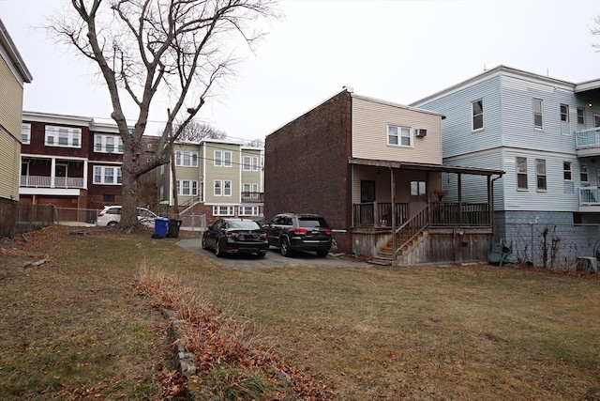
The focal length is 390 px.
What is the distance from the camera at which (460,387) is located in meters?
4.18

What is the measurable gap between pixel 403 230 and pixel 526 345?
11079 mm

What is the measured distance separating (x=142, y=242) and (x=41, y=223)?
8.99 metres

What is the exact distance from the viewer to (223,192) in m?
42.4

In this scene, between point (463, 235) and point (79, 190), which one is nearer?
point (463, 235)

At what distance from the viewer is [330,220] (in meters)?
18.6

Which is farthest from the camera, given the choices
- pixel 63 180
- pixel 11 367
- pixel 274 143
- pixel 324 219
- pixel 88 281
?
pixel 63 180

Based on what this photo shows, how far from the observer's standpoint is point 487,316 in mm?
7344

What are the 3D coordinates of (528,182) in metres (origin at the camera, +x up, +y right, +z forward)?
(0.91, 11.68, 19.70)

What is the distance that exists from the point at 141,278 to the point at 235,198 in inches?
1389

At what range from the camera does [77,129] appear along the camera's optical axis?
129 ft

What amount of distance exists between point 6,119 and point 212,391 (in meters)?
20.0

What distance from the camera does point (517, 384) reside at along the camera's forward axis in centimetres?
432

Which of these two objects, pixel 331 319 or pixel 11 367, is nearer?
pixel 11 367

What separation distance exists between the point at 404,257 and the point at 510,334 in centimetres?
885

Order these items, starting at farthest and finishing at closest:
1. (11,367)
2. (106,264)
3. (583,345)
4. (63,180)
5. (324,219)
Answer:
(63,180), (324,219), (106,264), (583,345), (11,367)

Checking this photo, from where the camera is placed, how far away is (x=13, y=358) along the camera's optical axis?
12.7 ft

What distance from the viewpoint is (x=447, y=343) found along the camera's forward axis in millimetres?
5637

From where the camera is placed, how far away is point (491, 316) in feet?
24.5

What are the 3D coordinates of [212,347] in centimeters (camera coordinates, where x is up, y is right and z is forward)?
(-154, -92, 404)

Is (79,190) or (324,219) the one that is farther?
(79,190)

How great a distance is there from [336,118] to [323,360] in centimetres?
1500

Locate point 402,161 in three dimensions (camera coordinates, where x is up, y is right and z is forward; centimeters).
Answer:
(196, 512, 1920)
